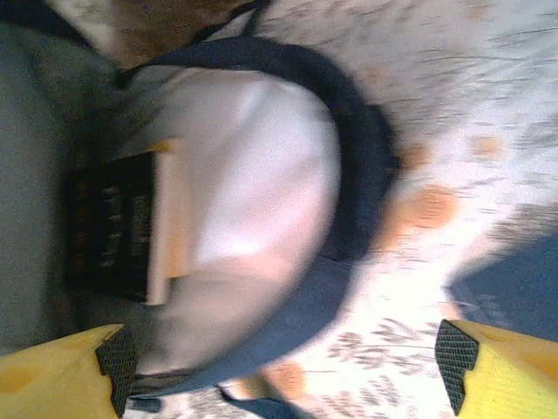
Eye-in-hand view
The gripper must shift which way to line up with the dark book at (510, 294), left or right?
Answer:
My answer: right.
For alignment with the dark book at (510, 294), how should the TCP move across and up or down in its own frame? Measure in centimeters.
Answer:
It's 13 cm right and 5 cm down.
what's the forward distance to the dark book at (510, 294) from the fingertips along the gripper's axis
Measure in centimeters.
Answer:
About 8 cm along the axis.
